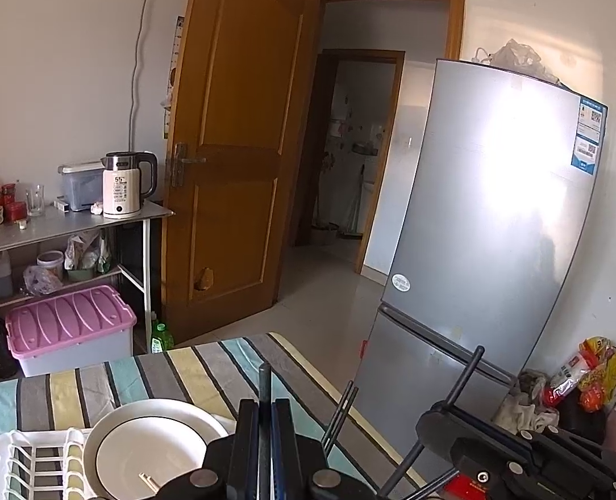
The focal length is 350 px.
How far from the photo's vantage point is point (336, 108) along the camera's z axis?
3.530 metres

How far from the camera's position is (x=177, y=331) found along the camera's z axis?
163.7cm

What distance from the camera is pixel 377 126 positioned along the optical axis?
351.8cm

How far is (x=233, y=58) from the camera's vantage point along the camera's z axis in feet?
4.456

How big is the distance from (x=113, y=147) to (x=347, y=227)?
2962 millimetres

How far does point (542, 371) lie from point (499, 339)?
2.066 feet

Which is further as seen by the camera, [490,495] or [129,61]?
[129,61]

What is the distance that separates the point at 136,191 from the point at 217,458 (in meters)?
1.259

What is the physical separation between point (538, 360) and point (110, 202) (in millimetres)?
1790

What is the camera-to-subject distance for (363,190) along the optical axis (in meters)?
3.980

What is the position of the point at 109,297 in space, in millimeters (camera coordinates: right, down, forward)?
(-867, 182, 1352)

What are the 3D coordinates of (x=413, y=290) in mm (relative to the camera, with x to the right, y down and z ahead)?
(310, 108, 986)

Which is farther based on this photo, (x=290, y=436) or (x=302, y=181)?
(x=302, y=181)

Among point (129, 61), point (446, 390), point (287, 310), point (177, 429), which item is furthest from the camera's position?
point (287, 310)

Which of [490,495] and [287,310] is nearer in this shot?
[490,495]

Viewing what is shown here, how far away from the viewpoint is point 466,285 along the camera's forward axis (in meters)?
0.881

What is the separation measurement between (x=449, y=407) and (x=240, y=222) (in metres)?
1.673

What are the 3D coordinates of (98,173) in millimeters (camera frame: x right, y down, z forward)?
(-817, -344, 1201)

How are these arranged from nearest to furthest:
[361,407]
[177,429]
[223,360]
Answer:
[177,429]
[223,360]
[361,407]

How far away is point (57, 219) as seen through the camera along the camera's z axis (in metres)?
1.075

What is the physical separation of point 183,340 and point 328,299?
3.773 feet

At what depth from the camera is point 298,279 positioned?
2.729m

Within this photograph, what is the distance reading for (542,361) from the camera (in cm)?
117.0
